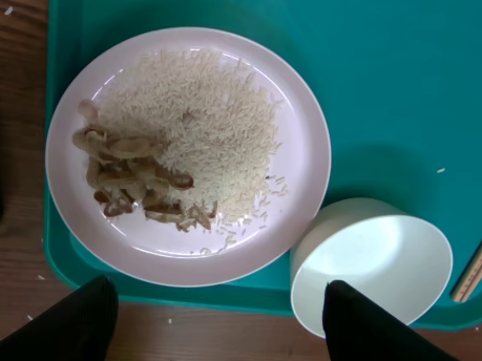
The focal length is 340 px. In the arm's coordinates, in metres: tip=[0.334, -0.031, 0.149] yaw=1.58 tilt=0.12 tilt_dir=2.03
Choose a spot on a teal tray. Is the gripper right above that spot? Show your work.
Teal tray: pixel (422, 58)
Where the gripper would land: (198, 142)
Error right in the image: about 0.151 m
Error up in the image: about 0.052 m
Image right, in the arm's axes = (cos(yaw), sin(yaw)) = (cos(1.58), sin(1.58)) = (-0.009, 1.000)
Image up, in the arm's axes = (-sin(yaw), cos(yaw)) = (-1.000, -0.009)
Move = error right * image right + error up * image up = 0.151 * (-0.009, 1.000) + 0.052 * (-1.000, -0.009) = (-0.053, 0.151) m
Target = tip + move = (0.334, -0.031) + (-0.053, 0.151) = (0.281, 0.120) m
Distance to move = sqrt((-0.053)^2 + 0.151^2) = 0.160 m
Lined up (within 0.02 m)? 0.160 >= 0.02, so no
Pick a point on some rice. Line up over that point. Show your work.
Rice: pixel (184, 99)
Where the gripper would land: (198, 142)
Error right in the image: about -0.008 m
Error up in the image: about 0.027 m
Image right, in the arm's axes = (cos(yaw), sin(yaw)) = (cos(1.58), sin(1.58)) = (-0.009, 1.000)
Image up, in the arm's axes = (-sin(yaw), cos(yaw)) = (-1.000, -0.009)
Move = error right * image right + error up * image up = -0.008 * (-0.009, 1.000) + 0.027 * (-1.000, -0.009) = (-0.027, -0.008) m
Target = tip + move = (0.334, -0.031) + (-0.027, -0.008) = (0.307, -0.039) m
Distance to move = sqrt((-0.027)^2 + (-0.008)^2) = 0.028 m
Lined up before the move (within 0.02 m)? 0.028 >= 0.02, so no
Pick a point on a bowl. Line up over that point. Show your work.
Bowl: pixel (369, 246)
Where the gripper would land: (198, 142)
Error right in the image: about 0.142 m
Error up in the image: about -0.098 m
Image right, in the arm's axes = (cos(yaw), sin(yaw)) = (cos(1.58), sin(1.58)) = (-0.009, 1.000)
Image up, in the arm's axes = (-sin(yaw), cos(yaw)) = (-1.000, -0.009)
Move = error right * image right + error up * image up = 0.142 * (-0.009, 1.000) + (-0.098) * (-1.000, -0.009) = (0.097, 0.143) m
Target = tip + move = (0.334, -0.031) + (0.097, 0.143) = (0.431, 0.112) m
Distance to move = sqrt(0.097^2 + 0.143^2) = 0.173 m
Lined up before the move (within 0.02 m)? 0.173 >= 0.02, so no
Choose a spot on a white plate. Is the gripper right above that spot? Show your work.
White plate: pixel (165, 256)
Where the gripper would land: (198, 142)
Error right in the image: about -0.027 m
Error up in the image: about -0.096 m
Image right, in the arm's axes = (cos(yaw), sin(yaw)) = (cos(1.58), sin(1.58)) = (-0.009, 1.000)
Image up, in the arm's axes = (-sin(yaw), cos(yaw)) = (-1.000, -0.009)
Move = error right * image right + error up * image up = -0.027 * (-0.009, 1.000) + (-0.096) * (-1.000, -0.009) = (0.096, -0.026) m
Target = tip + move = (0.334, -0.031) + (0.096, -0.026) = (0.430, -0.057) m
Distance to move = sqrt(0.096^2 + (-0.026)^2) = 0.099 m
Lined up (within 0.02 m)? 0.099 >= 0.02, so no
